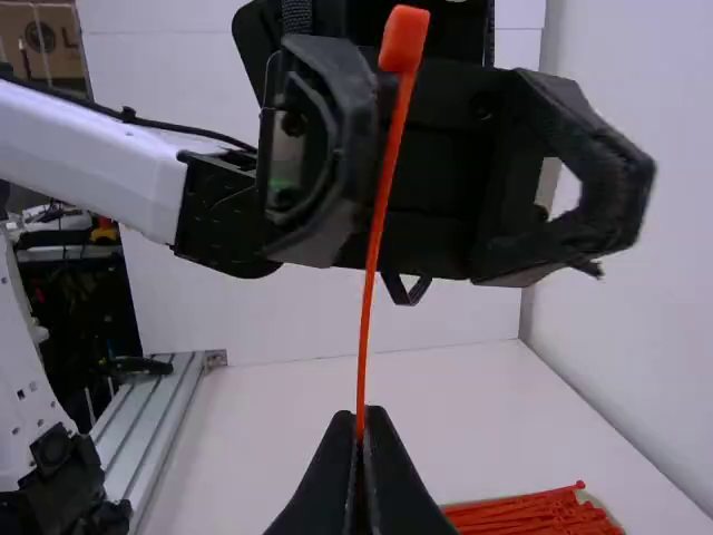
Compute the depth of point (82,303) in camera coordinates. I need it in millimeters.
Approx. 1660 millimetres.
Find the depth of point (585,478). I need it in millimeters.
Approx. 565 millimetres.
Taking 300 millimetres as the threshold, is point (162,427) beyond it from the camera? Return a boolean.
True
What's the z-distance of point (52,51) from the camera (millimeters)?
Approx. 2250 millimetres.
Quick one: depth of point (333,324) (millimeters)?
Approx. 871 millimetres.
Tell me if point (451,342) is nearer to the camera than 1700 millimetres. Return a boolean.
True
